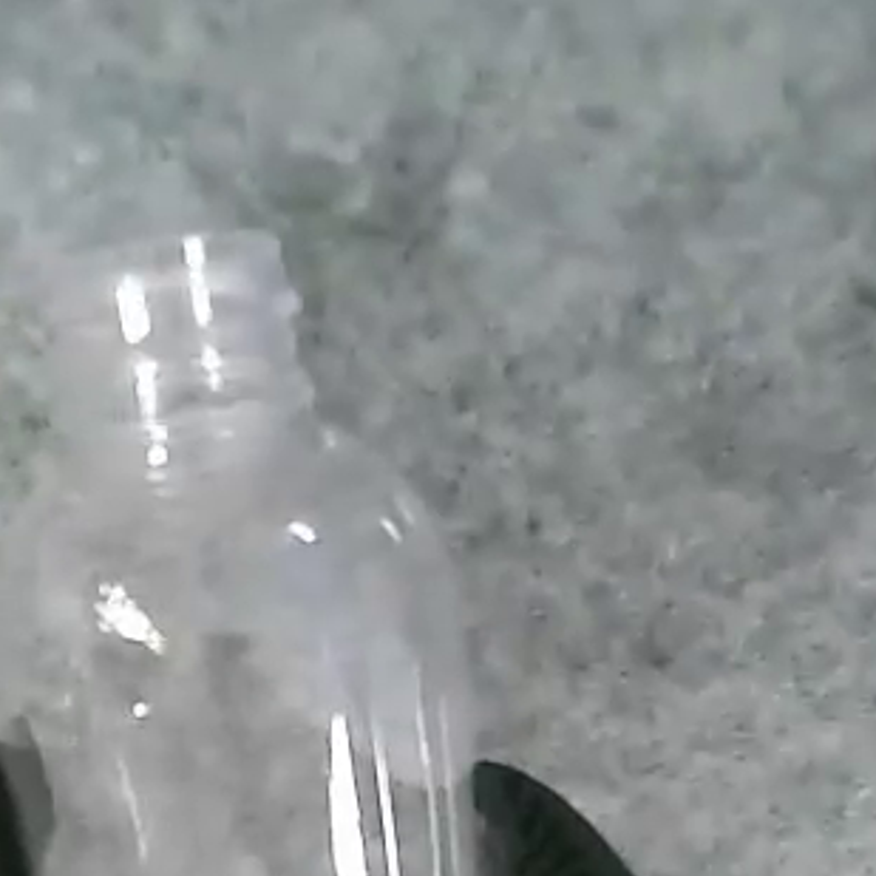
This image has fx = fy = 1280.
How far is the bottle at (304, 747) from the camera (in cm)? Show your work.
Physical size ≈ 4.7 cm
Edges: (3, 763), (470, 739)
Apparent size = √((470 − 3)² + (763 − 739)²) = 468 px
Distance from the camera = focal length × physical size ÷ apparent size = 1280 × 4.7 ÷ 468 = 12.9 cm
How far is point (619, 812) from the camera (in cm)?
14.2
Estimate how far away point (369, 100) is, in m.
0.111
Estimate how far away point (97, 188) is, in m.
0.114
